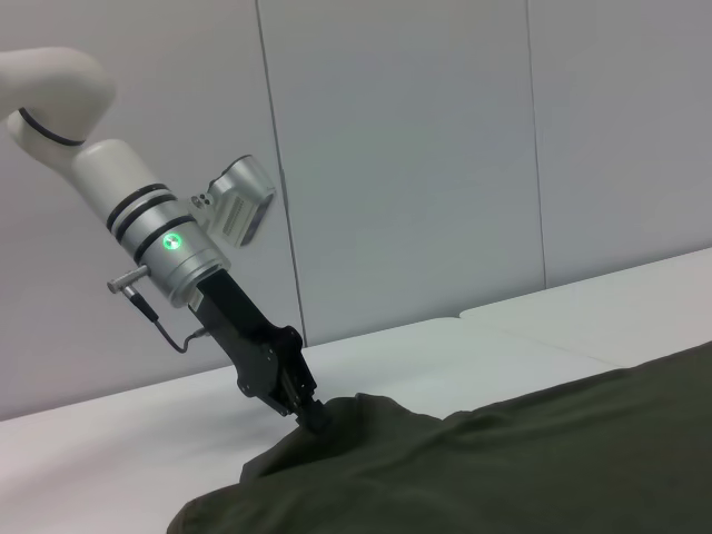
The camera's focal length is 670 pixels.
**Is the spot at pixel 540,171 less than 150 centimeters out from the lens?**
yes

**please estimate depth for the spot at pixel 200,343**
Roughly 0.817 meters from the viewpoint.

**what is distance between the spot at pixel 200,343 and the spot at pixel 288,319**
About 0.112 meters apart.

